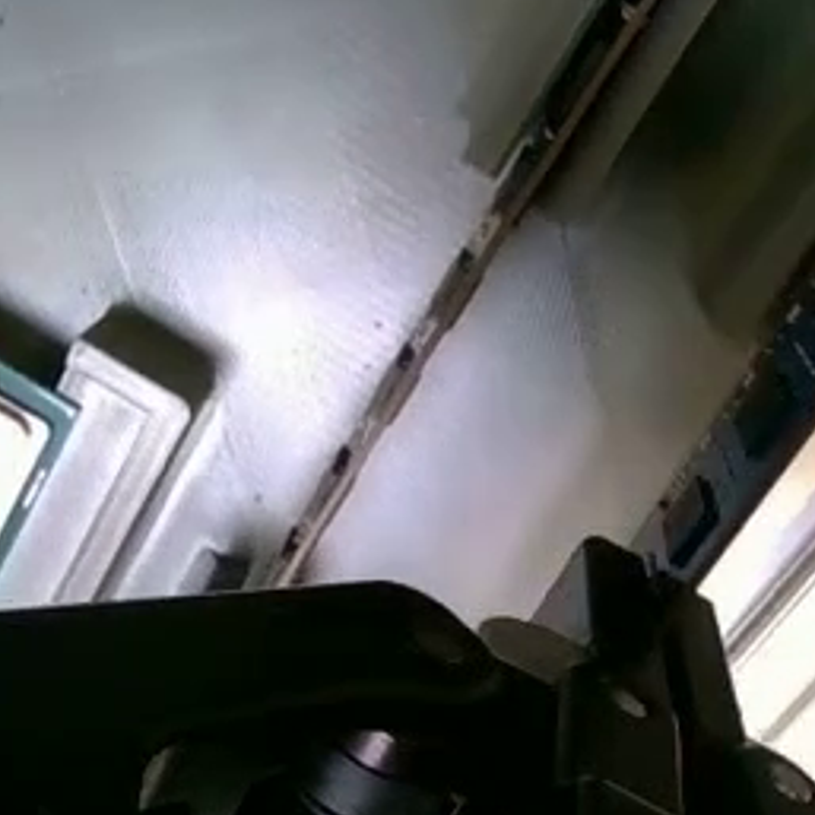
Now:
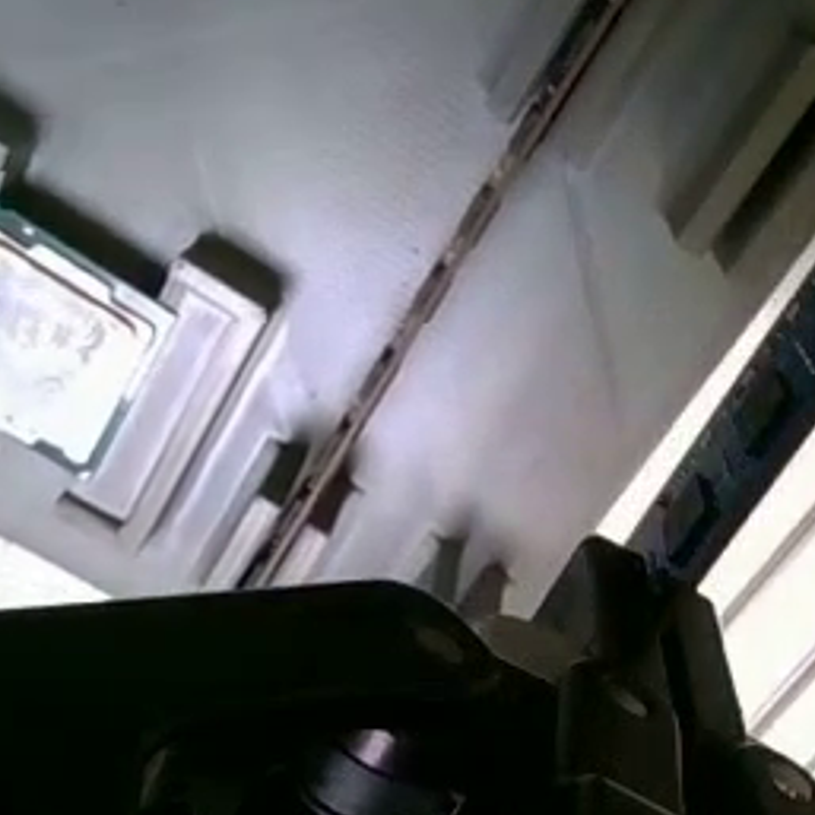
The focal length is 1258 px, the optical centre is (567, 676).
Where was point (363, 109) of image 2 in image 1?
[310, 153]
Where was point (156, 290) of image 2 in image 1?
[53, 379]
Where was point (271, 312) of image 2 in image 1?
[198, 403]
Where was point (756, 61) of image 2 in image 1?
[807, 93]
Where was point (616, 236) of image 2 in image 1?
[629, 308]
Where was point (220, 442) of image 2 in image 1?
[142, 554]
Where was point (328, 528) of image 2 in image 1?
hidden
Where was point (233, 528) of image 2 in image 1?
hidden
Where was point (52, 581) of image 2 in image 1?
out of view
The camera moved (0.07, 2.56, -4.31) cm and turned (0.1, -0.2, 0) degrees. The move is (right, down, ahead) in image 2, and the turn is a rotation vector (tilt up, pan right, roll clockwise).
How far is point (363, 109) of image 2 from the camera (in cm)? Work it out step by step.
Same point in image 1: (310, 153)
Lens distortion: small
With the camera's turn undone = (310, 153) rotated by (-0.1, 0.2, 0) degrees = (315, 156)
Parallax in x = 315 - 363 = -48 px
Pixels from centre = 315 - 567 = -252 px
Depth = (focal length · move right - pixels from centre · move ahead) / parallax = (1258 · 0.07 - (-252) · (-4.31)) / (-48) = (88.06 - 1086.12) / (-48) = -998.06 / (-48) = 20.8 cm
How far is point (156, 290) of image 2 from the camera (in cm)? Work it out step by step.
Same point in image 1: (53, 379)
Lens distortion: small
With the camera's turn undone = (53, 379) rotated by (-0.1, 0.2, 0) degrees = (58, 382)
Parallax in x = 58 - 156 = -98 px
Pixels from centre = 58 - 567 = -509 px
Depth = (focal length · move right - pixels from centre · move ahead) / parallax = (1258 · 0.07 - (-509) · (-4.31)) / (-98) = (88.06 - 2193.79) / (-98) = -2105.73 / (-98) = 21.5 cm
